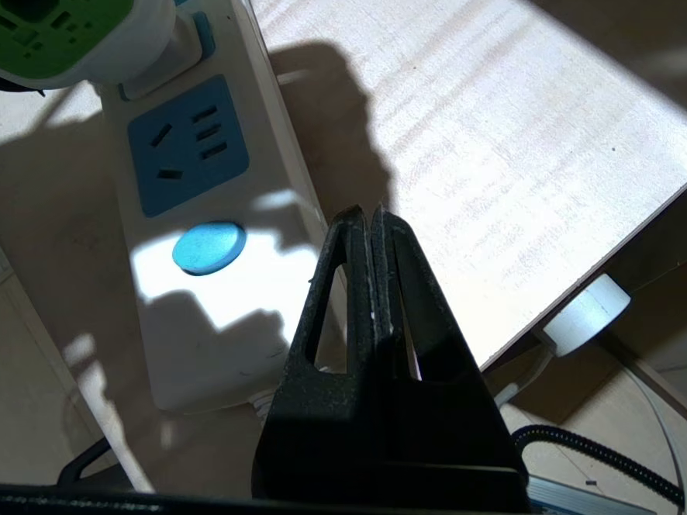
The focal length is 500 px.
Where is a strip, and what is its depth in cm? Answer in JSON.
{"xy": [196, 310], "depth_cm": 13.2}
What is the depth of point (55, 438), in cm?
87.8
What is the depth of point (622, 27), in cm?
15.2
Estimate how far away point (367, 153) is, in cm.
16.5
